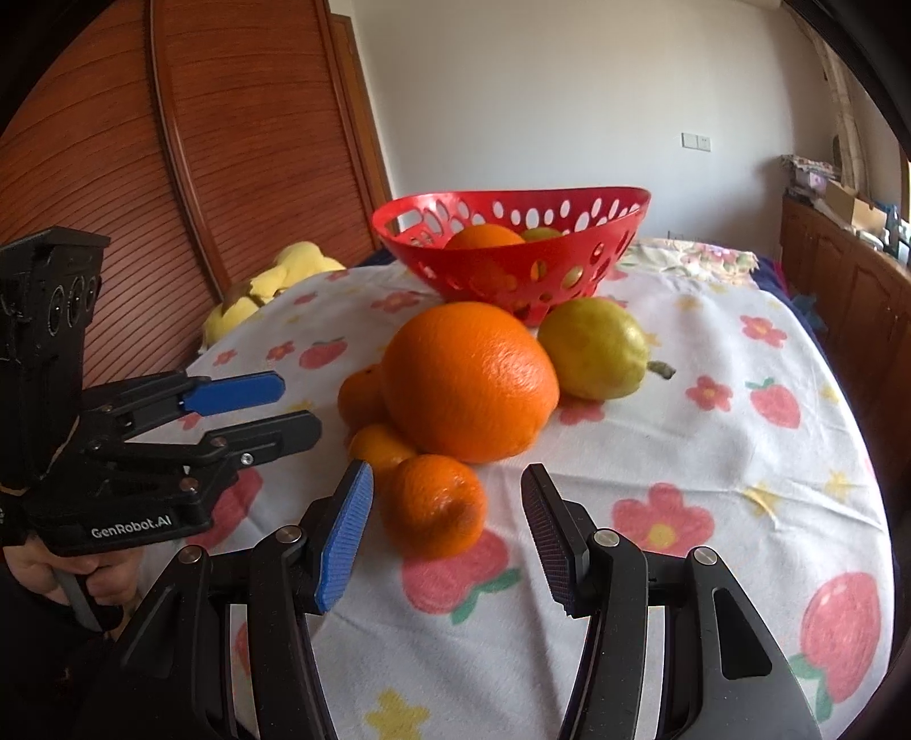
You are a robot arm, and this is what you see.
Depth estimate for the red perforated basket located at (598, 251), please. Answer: Approximately 0.206 m.
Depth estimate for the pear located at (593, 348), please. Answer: Approximately 0.171 m.
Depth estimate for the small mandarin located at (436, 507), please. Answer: Approximately 0.127 m.
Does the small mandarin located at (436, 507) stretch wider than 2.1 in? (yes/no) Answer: No.
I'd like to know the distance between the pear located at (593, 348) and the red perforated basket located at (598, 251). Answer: Approximately 0.080 m.
